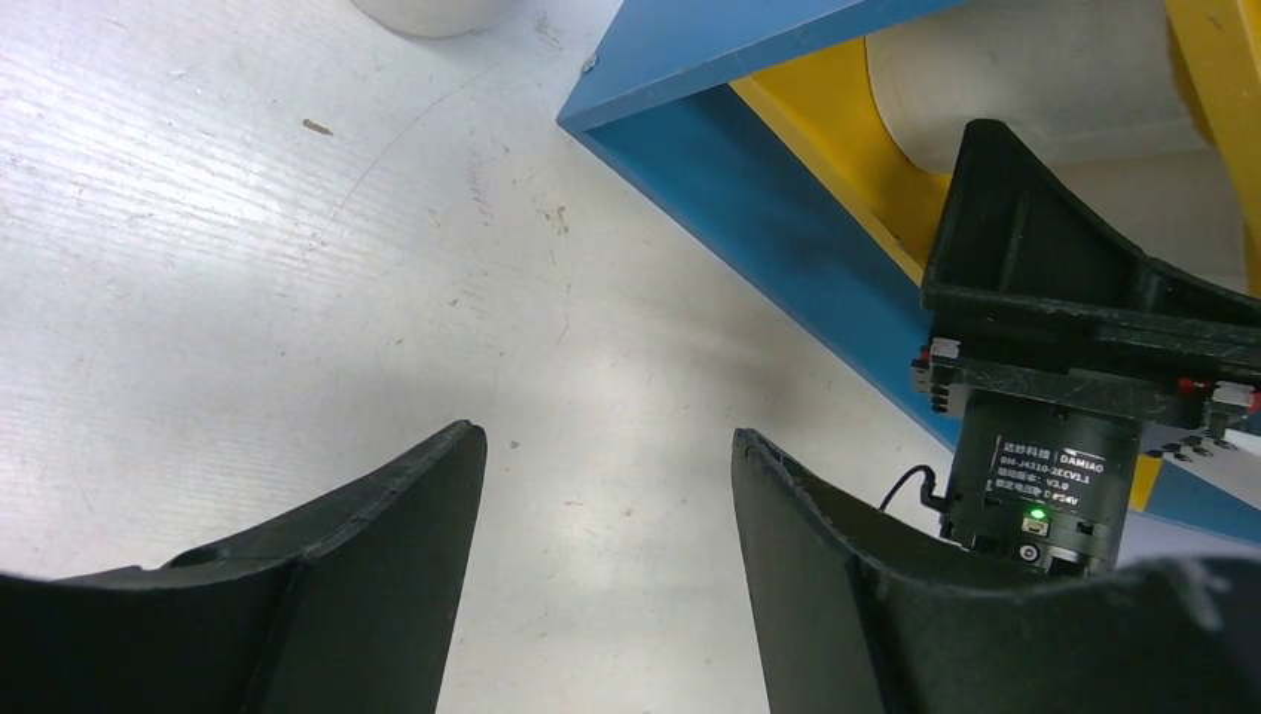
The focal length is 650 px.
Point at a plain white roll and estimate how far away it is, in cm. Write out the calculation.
Location: (1053, 66)
Opposite edges: (873, 93), (1171, 70)
Span in pixels = sqrt((1171 - 873)**2 + (93 - 70)**2) = 299 px
Actual span ~ 9.9 cm
Distance = focal length * actual span / span in pixels = 650 * 9.9 / 299 = 21.5 cm
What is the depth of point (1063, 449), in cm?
21.3
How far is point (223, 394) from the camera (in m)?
0.285
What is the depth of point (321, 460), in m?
0.310
